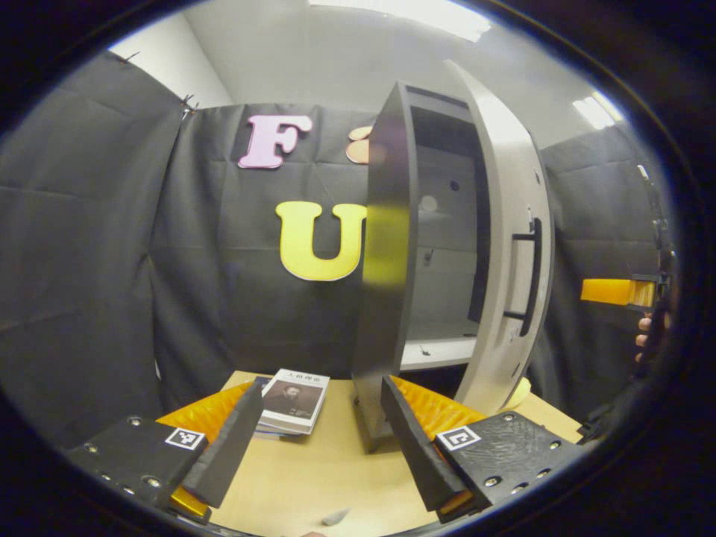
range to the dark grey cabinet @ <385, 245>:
24 inches
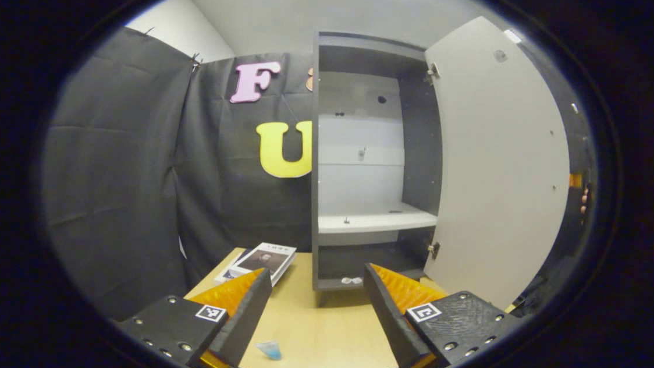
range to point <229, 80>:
41 inches
